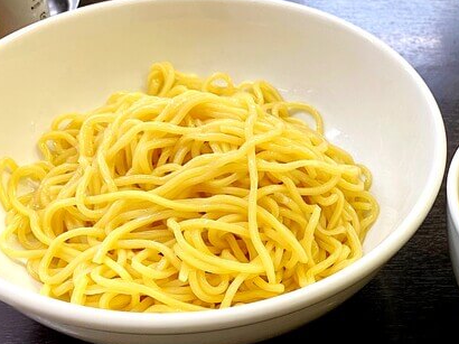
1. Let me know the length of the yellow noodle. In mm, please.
159 mm
